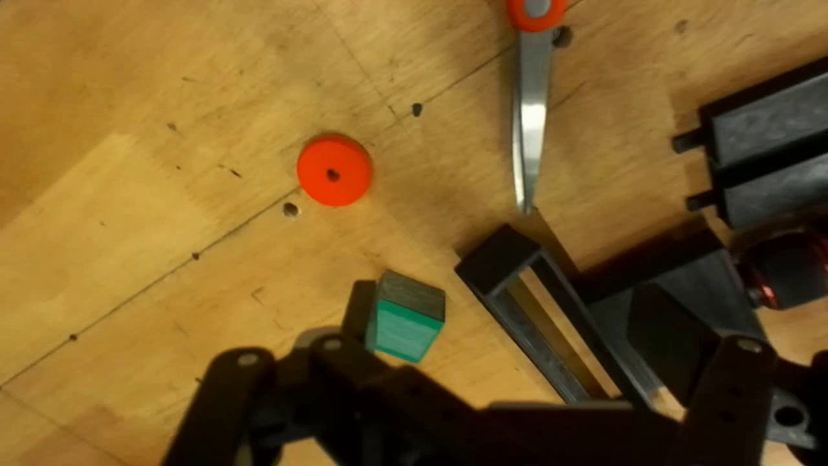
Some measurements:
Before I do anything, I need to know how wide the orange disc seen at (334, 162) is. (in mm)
Approx. 37 mm.

